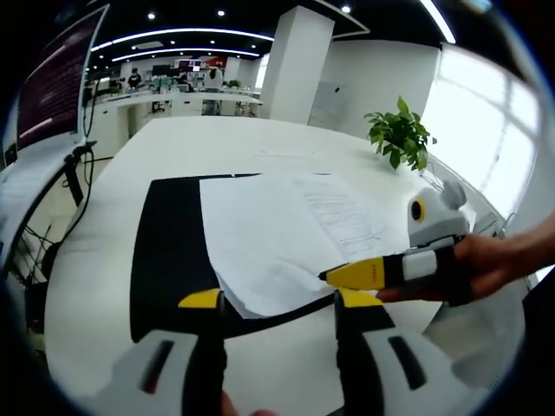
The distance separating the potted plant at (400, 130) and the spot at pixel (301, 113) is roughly 248.6 cm.
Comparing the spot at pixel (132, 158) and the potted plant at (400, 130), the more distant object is the potted plant at (400, 130).
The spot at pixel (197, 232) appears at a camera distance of 24.8 cm.
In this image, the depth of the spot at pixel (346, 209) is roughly 36.8 cm.
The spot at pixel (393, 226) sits 37.8 cm from the camera.
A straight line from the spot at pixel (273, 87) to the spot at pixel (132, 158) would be 268.4 cm long.
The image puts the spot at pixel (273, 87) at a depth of 241.0 cm.
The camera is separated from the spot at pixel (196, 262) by 20.8 cm.
